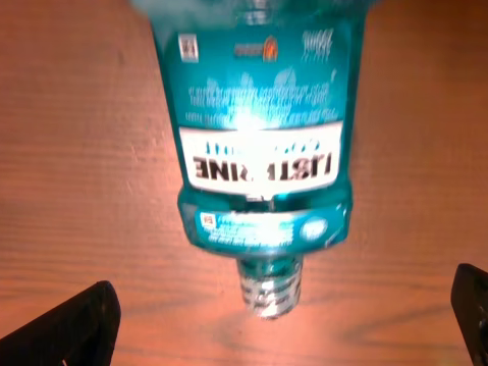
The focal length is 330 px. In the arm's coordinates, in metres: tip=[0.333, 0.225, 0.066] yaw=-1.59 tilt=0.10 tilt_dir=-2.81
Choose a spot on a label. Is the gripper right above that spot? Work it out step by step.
Label: pixel (263, 163)
Spot straight below the gripper: (272, 234)
Error right in the picture: about -0.003 m
Error up in the picture: about 0.028 m
Picture right, in the arm's axes = (cos(yaw), sin(yaw)) = (cos(-1.59), sin(-1.59)) = (-0.019, -1.000)
Picture up, in the arm's axes = (-sin(yaw), cos(yaw)) = (1.000, -0.019)
Move = error right * picture right + error up * picture up = -0.003 * (-0.019, -1.000) + 0.028 * (1.000, -0.019) = (0.028, 0.002) m
New position = tip + move = (0.333, 0.225) + (0.028, 0.002) = (0.361, 0.227) m
Length of the move = sqrt(0.028^2 + 0.002^2) = 0.028 m
Lined up (within 0.02 m)? 0.028 >= 0.02, so no
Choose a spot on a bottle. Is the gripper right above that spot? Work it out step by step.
Bottle: pixel (259, 55)
Spot straight below the gripper: (272, 234)
Error right in the picture: about -0.003 m
Error up in the picture: about 0.062 m
Picture right, in the arm's axes = (cos(yaw), sin(yaw)) = (cos(-1.59), sin(-1.59)) = (-0.019, -1.000)
Picture up, in the arm's axes = (-sin(yaw), cos(yaw)) = (1.000, -0.019)
Move = error right * picture right + error up * picture up = -0.003 * (-0.019, -1.000) + 0.062 * (1.000, -0.019) = (0.062, 0.002) m
New position = tip + move = (0.333, 0.225) + (0.062, 0.002) = (0.395, 0.227) m
Length of the move = sqrt(0.062^2 + 0.002^2) = 0.062 m
Lined up (within 0.02 m)? 0.062 >= 0.02, so no
